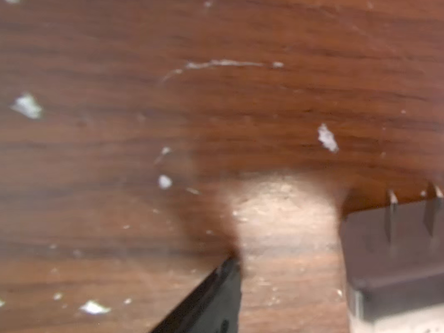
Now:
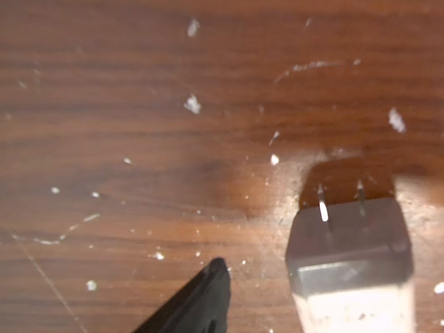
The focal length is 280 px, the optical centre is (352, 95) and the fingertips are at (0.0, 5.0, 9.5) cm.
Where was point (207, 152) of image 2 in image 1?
[61, 170]
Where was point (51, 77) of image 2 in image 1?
out of view
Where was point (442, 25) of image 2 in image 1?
[389, 27]
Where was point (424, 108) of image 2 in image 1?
[361, 125]
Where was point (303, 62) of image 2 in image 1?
[202, 59]
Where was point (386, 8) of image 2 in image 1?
out of view
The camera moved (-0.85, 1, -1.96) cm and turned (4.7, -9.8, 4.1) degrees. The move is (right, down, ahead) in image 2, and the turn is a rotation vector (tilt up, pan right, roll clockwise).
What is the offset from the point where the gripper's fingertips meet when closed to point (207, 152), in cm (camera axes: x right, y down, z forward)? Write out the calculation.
Match in image 1: (61, 170)
Lens distortion: small
With the camera's turn undone = (61, 170) rotated by (-4.7, 9.8, -4.1) degrees = (146, 200)
Shift in x = 146 − 207 = -61 px
Pixels from centre = 146 − 352 = -206 px
Depth = (focal length × move right − pixels from centre × move ahead) / shift = (280 × (-0.85) − (-206) × (-1.96)) / (-61) = (-238 − 403.76) / (-61) = -641.76 / (-61) = 10.5 cm
Right of the camera = (x − centre x) × depth / focal length = (207 − 352) × 10.5 / 280 = -5.4 cm
Down from the camera = (y − centre y) × depth / focal length = (152 − 95) × 10.5 / 280 = 2.1 cm
From the fingertips = (right, down, depth) − fingertips = (-5.4, 2.1, 10.5) − (0.0, 5.0, 9.5) = (-5.4, -2.9, 1.0) cm
Would closing now pinch that exact spot? no
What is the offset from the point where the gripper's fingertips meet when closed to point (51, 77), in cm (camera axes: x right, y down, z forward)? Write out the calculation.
Match in image 1: out of view, so can't triangulate
Depth by eye ≈ 9.0 cm
Right of the camera = (x − centre x) × depth / focal length = (51 − 352) × 9.0 / 280 = -9.7 cm
Down from the camera = (y − centre y) × depth / focal length = (77 − 95) × 9.0 / 280 = -0.6 cm
From the fingertips = (right, down, depth) − fingertips = (-9.7, -0.6, 9.0) − (0.0, 5.0, 9.5) = (-9.7, -5.6, -0.5) cm
Would closing now pinch that exact spot? no
